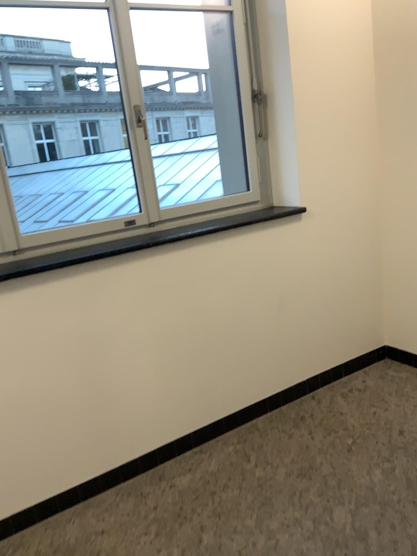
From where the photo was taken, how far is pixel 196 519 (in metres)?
1.97

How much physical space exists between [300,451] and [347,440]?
245mm

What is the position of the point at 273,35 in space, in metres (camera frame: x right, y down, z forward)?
(0.33, -1.23, 2.41)

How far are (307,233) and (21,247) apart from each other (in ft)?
4.87

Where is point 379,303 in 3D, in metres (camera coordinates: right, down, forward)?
(1.10, 0.16, 3.10)

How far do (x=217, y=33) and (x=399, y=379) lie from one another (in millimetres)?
2267

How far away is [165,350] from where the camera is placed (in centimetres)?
230

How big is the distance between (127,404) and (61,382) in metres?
0.34

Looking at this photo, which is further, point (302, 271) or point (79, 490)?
point (302, 271)

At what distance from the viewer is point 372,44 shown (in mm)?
2698

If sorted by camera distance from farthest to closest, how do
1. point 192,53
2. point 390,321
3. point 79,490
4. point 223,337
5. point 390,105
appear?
point 192,53, point 390,321, point 390,105, point 223,337, point 79,490

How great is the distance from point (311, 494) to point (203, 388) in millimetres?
714

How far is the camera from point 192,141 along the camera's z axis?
15.2ft

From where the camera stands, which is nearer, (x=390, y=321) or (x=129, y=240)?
(x=129, y=240)

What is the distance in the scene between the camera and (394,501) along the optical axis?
194cm

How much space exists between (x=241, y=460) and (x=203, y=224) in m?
1.18

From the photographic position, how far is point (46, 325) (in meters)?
1.97

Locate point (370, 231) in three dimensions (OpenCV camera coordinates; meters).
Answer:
(0.99, -0.29, 2.94)

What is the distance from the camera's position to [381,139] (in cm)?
280

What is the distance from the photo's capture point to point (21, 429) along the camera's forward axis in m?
1.98

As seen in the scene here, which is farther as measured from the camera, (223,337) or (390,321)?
(390,321)

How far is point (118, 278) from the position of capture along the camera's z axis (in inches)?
83.0

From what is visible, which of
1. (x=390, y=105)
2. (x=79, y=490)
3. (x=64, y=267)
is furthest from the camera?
(x=390, y=105)
